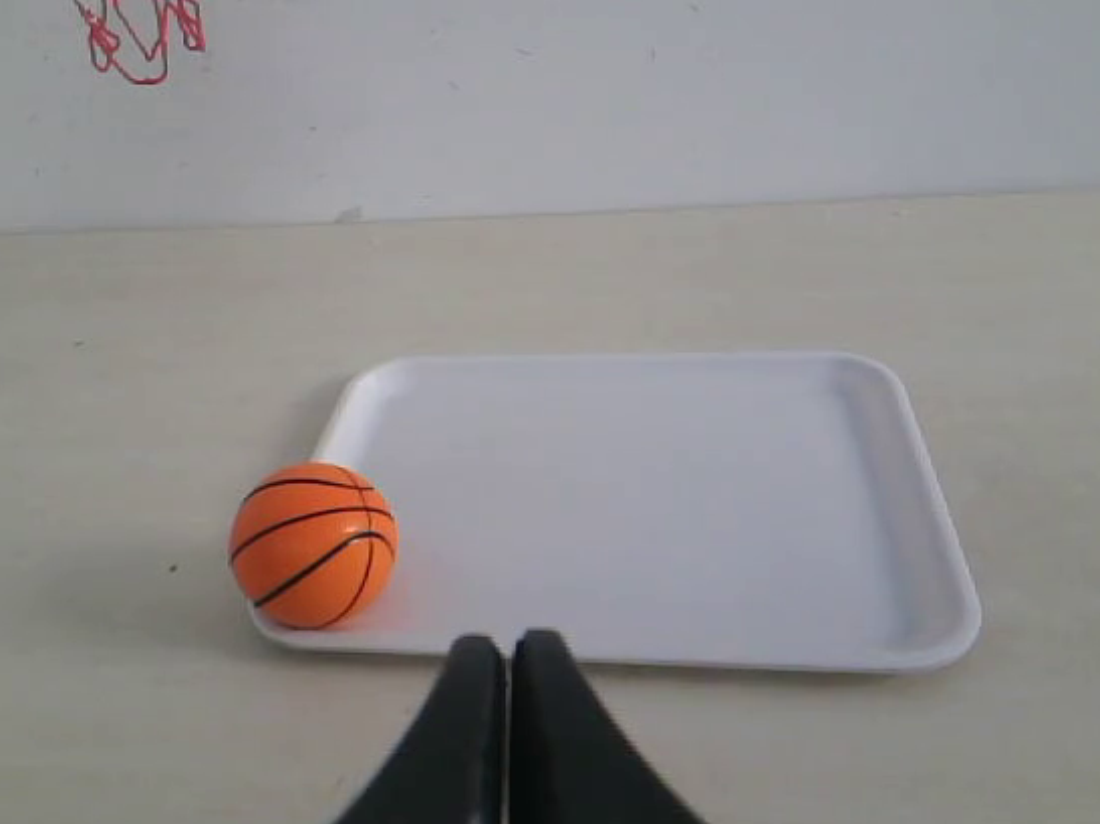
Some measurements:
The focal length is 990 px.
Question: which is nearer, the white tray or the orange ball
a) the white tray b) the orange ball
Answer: b) the orange ball

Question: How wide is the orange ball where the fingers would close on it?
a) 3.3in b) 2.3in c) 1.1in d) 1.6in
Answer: b) 2.3in

